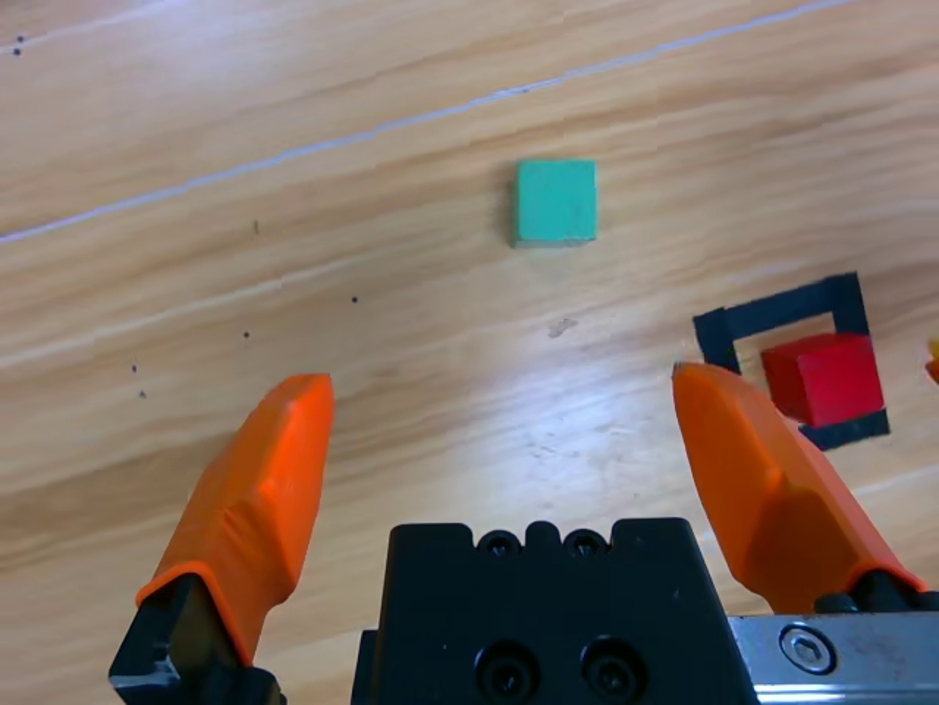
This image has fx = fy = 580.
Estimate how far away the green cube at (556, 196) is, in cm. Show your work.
Real size ≈ 4.2 cm
Edges: (556, 160), (556, 244)
Size in the image = 244 − 160 = 84 px
Distance = focal length × real size / size in the image = 580 × 4.2 / 84 = 29.0 cm
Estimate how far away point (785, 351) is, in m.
0.33
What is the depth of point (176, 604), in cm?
7.5
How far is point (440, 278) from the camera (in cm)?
33.7
